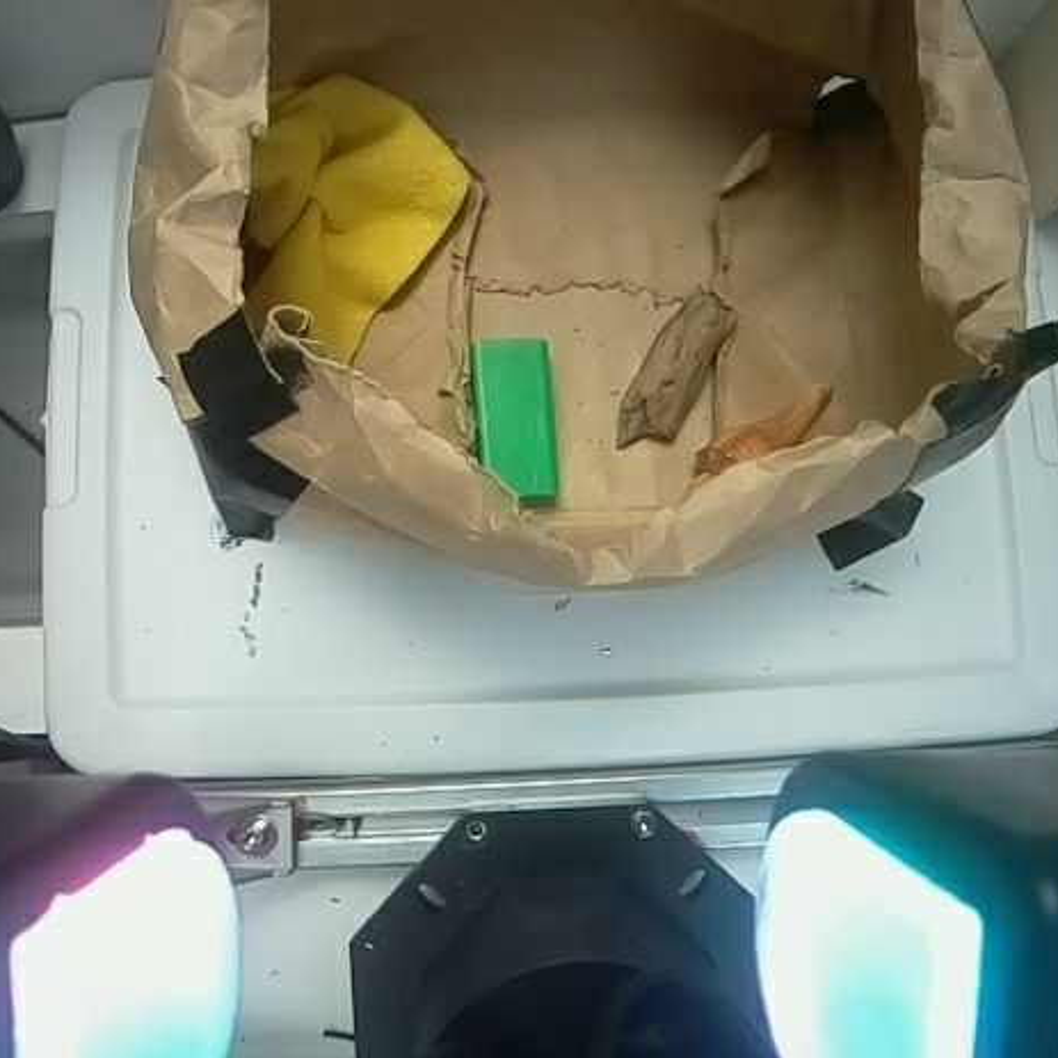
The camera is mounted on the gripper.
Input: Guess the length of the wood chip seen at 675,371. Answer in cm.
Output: It's about 6.3 centimeters long.
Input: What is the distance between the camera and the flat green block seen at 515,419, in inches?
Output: Depth: 10.9 inches.
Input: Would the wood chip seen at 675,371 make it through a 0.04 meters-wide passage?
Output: yes
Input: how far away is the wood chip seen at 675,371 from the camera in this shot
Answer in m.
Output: I'd say 0.277 meters.
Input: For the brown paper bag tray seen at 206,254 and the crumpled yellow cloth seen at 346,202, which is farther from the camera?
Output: The crumpled yellow cloth, by depth.
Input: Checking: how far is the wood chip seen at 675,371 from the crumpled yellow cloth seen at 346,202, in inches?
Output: That's roughly 5.4 inches.
